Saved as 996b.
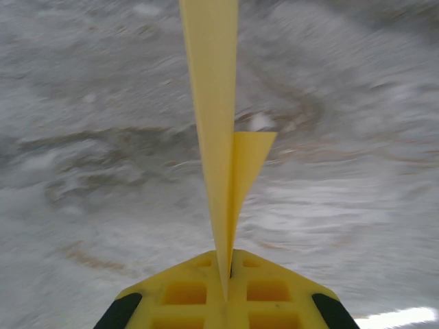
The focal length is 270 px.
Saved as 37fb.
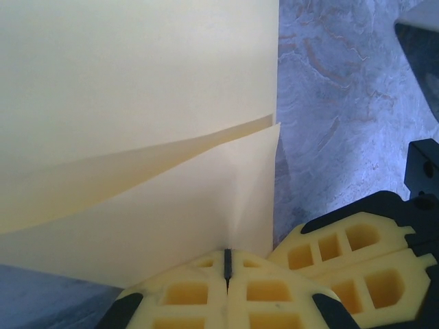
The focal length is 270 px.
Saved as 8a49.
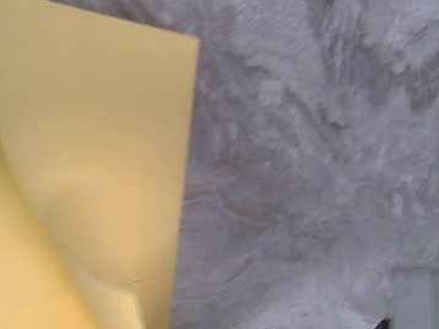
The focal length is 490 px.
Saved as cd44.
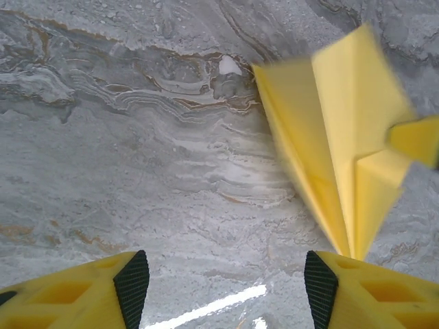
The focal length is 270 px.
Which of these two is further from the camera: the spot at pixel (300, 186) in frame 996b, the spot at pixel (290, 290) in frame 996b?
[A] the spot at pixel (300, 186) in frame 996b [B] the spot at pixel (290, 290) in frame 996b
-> A
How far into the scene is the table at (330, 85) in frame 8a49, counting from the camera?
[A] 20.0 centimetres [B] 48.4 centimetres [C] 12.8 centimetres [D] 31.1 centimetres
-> D
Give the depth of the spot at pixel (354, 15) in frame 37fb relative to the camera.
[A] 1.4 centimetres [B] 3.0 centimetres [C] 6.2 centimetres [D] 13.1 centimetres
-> D
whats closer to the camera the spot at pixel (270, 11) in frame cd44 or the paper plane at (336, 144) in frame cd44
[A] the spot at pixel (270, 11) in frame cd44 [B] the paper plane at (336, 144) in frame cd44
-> B
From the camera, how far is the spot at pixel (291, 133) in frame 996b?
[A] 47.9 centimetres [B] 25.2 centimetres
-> B
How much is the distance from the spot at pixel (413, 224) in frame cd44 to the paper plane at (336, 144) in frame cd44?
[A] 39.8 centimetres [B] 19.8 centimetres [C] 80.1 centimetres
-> B
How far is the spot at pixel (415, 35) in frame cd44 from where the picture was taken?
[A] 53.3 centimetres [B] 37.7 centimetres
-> B
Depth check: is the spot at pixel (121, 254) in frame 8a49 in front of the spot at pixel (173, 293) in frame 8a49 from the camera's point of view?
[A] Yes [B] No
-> A
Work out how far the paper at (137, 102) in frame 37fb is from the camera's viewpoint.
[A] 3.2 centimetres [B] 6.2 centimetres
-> B
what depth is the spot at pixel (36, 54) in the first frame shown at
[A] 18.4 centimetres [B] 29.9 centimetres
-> B
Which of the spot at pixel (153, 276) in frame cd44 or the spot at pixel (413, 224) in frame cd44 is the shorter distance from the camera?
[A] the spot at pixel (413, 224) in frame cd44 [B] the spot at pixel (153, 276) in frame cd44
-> B
